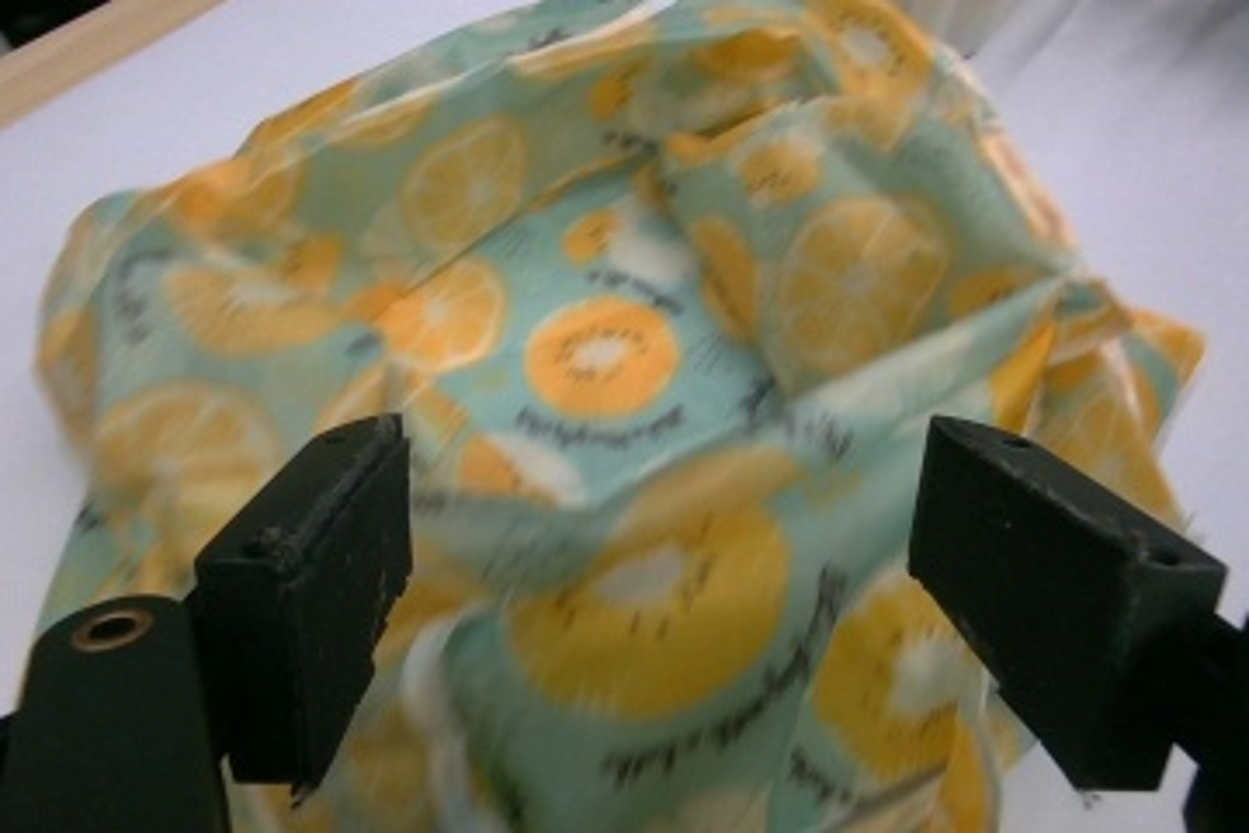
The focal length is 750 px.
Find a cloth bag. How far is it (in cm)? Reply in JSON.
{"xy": [653, 237], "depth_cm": 25.7}
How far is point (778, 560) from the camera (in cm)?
12.3
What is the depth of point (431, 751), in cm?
11.1
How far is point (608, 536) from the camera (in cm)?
12.9
